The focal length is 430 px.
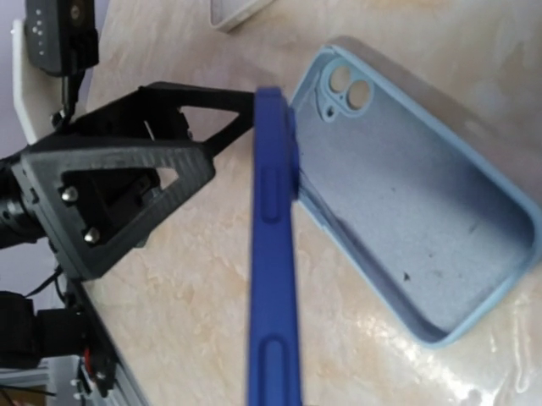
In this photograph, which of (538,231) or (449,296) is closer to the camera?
(538,231)

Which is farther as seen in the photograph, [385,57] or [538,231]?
[385,57]

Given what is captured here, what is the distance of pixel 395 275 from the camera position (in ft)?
0.643

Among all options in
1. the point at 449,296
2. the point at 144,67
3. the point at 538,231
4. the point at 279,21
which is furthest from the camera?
the point at 144,67

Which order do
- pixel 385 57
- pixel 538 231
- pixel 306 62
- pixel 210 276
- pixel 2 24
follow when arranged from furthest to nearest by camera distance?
pixel 2 24, pixel 210 276, pixel 306 62, pixel 385 57, pixel 538 231

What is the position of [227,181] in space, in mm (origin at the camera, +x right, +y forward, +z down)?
(-28, 305, -15)

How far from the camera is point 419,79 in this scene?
19.0 cm

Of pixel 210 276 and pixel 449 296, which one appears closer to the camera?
pixel 449 296

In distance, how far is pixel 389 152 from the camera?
20.2cm

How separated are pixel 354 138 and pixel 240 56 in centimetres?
12.8

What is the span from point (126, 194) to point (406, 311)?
6.20 inches

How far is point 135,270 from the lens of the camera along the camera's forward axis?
426 millimetres

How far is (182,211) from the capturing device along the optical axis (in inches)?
13.89

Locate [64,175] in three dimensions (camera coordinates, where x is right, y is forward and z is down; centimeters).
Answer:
(-8.5, 17.2, -1.2)

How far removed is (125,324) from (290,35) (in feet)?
1.117

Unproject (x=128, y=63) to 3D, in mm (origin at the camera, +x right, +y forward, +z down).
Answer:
(-161, 476, -163)

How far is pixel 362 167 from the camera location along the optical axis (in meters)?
0.214

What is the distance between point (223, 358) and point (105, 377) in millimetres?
244

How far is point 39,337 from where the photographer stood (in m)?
0.474

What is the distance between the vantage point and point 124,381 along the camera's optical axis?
0.445 meters

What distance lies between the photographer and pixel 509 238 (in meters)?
0.155

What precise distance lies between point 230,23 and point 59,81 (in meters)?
0.136

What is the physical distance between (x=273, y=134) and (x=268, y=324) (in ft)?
0.162
